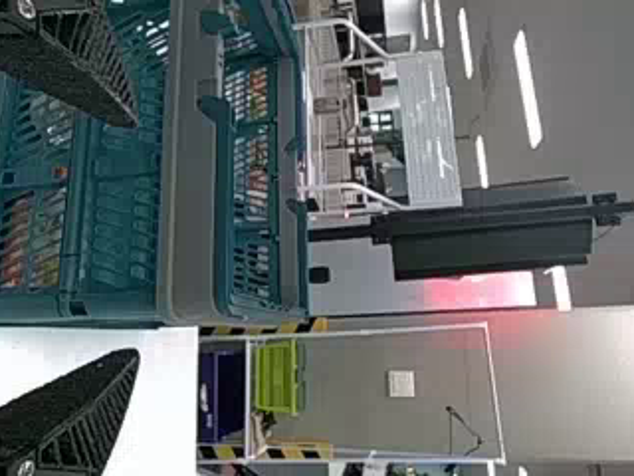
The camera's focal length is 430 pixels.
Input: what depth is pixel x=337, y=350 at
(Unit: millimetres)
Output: 2292 mm or so.
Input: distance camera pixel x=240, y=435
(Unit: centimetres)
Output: Around 218.3 cm.
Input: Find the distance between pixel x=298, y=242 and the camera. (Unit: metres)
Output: The camera is 0.626 m from pixel x=298, y=242.
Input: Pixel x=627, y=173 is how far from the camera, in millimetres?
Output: Somewhere near 2814 mm.
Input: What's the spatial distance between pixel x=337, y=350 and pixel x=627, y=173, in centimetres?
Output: About 223.3 cm apart.
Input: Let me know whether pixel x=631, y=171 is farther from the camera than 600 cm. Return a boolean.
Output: False
